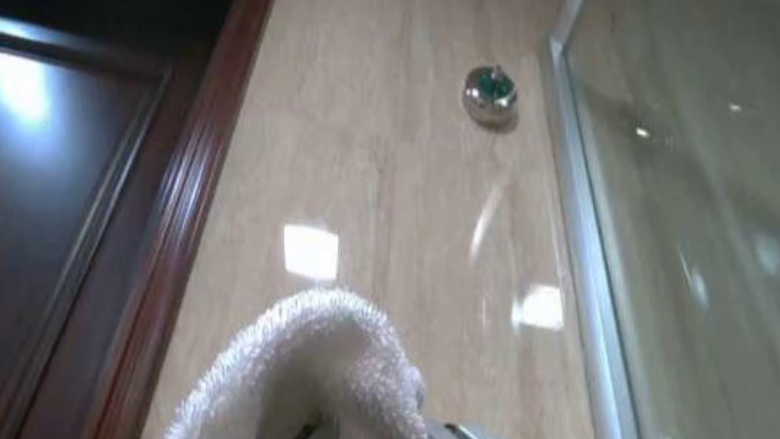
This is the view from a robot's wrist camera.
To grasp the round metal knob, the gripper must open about 9.4cm.
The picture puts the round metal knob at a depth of 82.3cm.
